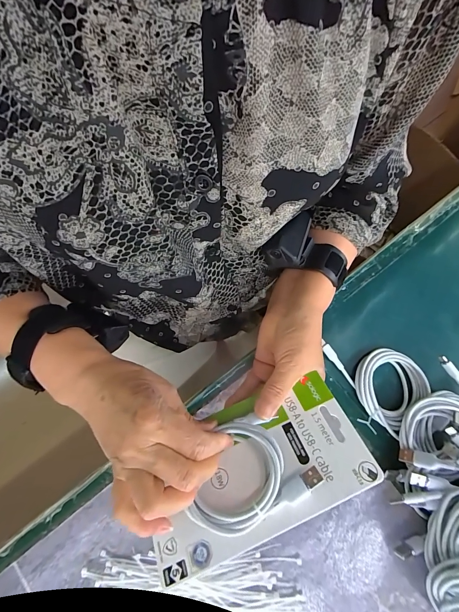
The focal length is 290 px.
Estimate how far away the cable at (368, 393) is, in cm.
34.1
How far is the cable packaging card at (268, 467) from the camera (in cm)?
23.8
